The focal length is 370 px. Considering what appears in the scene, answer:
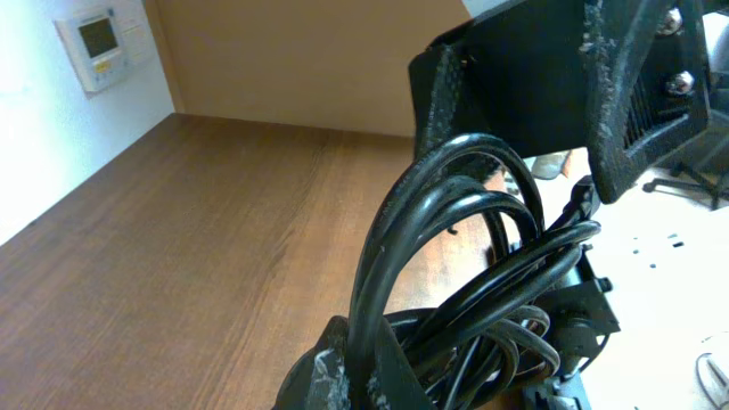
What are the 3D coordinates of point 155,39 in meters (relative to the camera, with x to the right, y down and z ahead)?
(-0.482, -0.383, 0.841)

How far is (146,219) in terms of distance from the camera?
624mm

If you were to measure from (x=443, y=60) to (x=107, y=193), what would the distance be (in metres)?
0.72

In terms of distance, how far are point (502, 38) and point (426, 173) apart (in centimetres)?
10.0

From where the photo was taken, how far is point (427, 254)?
1.955 feet

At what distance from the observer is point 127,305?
489 millimetres

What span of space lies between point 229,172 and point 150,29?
0.39 metres

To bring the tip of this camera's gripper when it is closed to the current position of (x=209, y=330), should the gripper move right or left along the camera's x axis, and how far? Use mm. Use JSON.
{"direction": "left", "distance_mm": 197}

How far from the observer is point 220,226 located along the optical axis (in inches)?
24.44

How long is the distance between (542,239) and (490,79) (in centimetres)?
8.7

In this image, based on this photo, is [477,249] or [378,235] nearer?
[378,235]

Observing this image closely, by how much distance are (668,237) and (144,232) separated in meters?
0.68

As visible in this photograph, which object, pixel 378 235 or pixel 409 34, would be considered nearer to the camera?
pixel 378 235

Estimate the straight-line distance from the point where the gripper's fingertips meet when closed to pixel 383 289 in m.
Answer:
0.02

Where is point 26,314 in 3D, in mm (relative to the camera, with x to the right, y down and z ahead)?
(-435, 140, 470)

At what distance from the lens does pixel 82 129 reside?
68.1 cm

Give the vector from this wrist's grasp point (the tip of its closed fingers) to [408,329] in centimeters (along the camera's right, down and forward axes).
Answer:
(1.4, 0.5, 2.0)

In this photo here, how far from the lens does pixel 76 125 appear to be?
666 mm

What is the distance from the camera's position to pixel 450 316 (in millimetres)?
113

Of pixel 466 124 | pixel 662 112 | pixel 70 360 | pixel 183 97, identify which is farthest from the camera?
pixel 183 97

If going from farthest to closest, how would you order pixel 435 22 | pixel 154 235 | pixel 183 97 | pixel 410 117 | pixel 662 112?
1. pixel 183 97
2. pixel 410 117
3. pixel 435 22
4. pixel 154 235
5. pixel 662 112

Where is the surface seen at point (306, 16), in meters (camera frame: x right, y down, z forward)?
(-0.122, -0.395, 0.767)

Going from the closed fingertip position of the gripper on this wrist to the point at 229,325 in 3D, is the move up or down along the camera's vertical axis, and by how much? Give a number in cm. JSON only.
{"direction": "down", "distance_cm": 12.0}

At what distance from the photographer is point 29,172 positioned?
0.59m

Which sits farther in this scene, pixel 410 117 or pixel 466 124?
pixel 410 117

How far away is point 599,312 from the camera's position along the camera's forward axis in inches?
13.12
